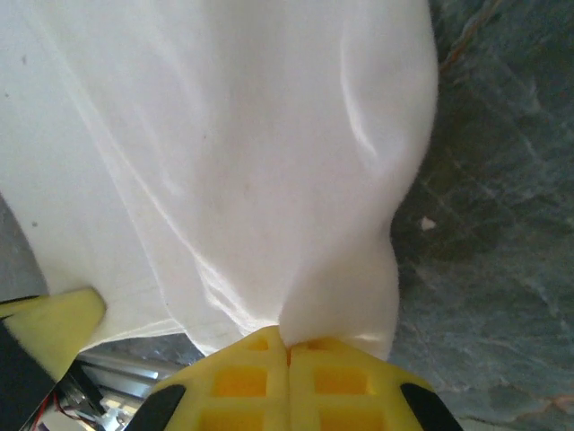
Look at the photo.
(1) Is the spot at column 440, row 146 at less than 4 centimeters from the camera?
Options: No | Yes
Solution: No
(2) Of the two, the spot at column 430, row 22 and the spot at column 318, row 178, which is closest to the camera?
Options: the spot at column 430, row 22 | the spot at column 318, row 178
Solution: the spot at column 430, row 22
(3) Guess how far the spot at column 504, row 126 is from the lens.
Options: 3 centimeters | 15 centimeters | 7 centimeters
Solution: 7 centimeters
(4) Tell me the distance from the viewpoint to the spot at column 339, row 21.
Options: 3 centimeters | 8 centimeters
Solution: 8 centimeters
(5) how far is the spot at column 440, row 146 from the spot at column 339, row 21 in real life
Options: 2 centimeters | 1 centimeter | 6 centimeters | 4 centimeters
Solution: 4 centimeters
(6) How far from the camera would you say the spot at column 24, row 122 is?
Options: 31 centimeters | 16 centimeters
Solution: 16 centimeters
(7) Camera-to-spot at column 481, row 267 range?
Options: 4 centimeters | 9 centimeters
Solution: 9 centimeters
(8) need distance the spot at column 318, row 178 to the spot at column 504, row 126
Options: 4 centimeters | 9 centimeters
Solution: 4 centimeters
